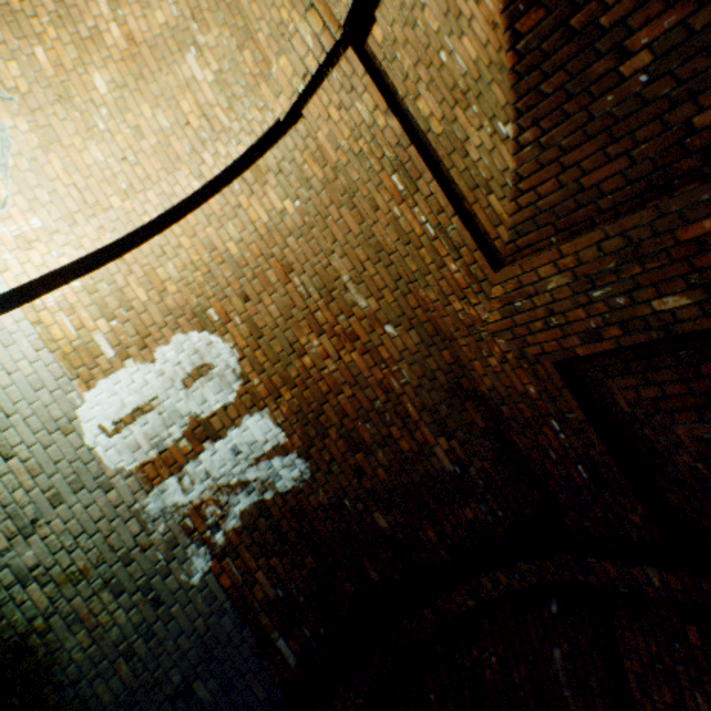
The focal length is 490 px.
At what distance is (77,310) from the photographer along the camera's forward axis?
449 cm

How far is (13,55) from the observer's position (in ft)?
13.7

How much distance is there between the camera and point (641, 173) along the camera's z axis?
2.82 meters

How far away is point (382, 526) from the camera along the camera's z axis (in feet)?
17.8

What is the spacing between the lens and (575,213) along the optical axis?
319 cm

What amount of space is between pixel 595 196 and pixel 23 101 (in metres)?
5.04

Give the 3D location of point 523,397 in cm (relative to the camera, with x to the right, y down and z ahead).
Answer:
(140, 33, 426)

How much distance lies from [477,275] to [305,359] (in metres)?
2.04

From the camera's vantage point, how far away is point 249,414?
16.7 ft

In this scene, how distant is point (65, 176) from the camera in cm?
451

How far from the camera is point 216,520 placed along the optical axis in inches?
191

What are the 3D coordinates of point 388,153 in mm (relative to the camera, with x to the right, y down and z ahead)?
(258, -1599, 3753)

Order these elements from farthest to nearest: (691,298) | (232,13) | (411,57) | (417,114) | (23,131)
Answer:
(23,131) > (232,13) > (417,114) > (411,57) > (691,298)

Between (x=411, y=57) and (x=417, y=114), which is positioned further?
(x=417, y=114)

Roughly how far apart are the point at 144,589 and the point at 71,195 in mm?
3736

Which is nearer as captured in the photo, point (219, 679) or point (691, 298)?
point (691, 298)

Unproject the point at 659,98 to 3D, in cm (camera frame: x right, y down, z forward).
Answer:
(154, -131, 247)

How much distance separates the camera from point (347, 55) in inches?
138

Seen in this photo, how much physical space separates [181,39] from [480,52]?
10.4ft

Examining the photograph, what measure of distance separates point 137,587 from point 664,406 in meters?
4.43

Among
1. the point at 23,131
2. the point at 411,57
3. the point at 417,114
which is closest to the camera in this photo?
the point at 411,57

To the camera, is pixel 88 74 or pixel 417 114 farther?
pixel 88 74

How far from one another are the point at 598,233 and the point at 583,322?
68 cm
